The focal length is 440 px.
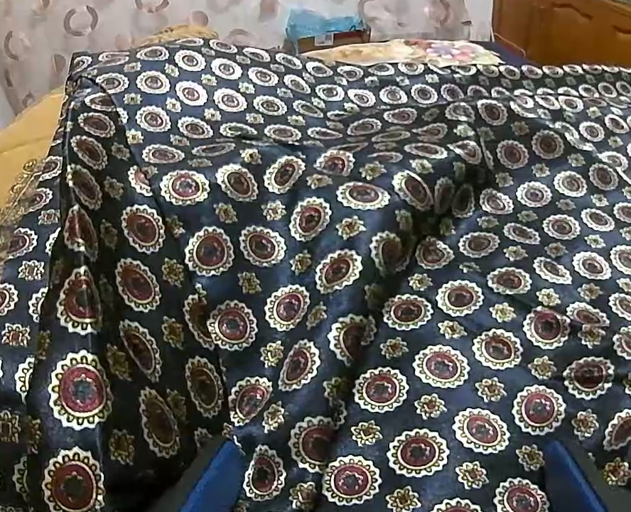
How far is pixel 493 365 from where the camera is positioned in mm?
124

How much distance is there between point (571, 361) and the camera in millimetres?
120

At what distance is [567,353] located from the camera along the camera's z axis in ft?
0.400

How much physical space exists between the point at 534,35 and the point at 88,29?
2049mm

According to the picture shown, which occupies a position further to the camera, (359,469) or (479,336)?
(479,336)

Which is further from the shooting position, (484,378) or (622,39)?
(622,39)

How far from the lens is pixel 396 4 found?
185.9 cm

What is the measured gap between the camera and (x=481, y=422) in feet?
0.367

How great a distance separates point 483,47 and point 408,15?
2.547ft

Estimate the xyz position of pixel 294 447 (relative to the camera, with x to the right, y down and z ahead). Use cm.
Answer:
(-0.7, 5.1, 11.1)

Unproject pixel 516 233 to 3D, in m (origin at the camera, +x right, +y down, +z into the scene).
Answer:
(0.082, -0.011, 0.168)

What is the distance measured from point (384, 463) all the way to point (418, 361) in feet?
0.115

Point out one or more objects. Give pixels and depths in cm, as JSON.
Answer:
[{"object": "navy satin garment", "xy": [403, 281], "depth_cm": 15.5}]

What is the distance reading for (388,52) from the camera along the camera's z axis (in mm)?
1251

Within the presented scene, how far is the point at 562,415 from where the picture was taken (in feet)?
0.356

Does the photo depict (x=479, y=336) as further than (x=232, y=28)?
No

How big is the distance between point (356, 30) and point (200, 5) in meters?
0.716

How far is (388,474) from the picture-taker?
0.106m
